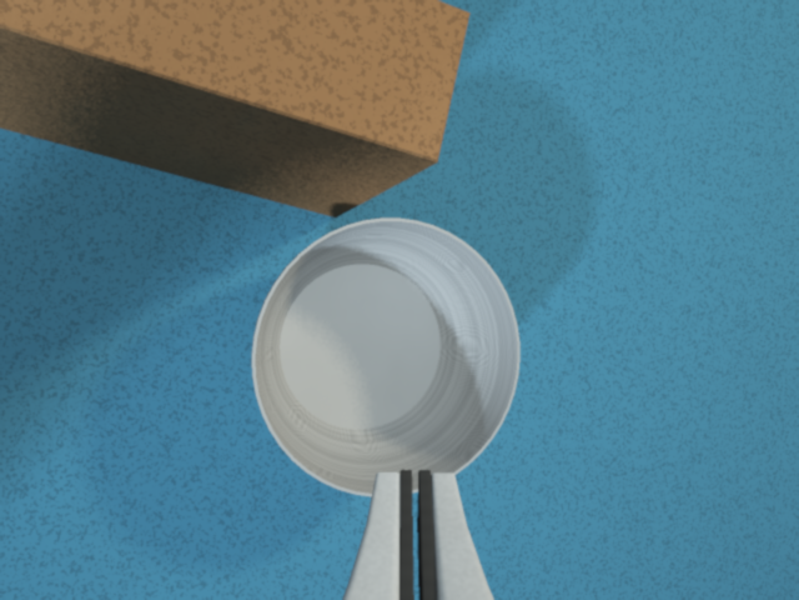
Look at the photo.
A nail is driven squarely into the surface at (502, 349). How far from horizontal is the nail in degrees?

Approx. 7 degrees

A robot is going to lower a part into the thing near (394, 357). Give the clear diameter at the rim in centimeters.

Approx. 13.3 cm

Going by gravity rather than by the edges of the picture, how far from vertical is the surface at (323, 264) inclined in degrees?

Approx. 26 degrees

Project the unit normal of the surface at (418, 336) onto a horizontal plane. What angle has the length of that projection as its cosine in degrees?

Approx. 90 degrees

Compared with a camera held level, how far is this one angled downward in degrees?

Approx. 73 degrees

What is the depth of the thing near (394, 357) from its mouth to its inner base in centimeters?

Approx. 6.4 cm

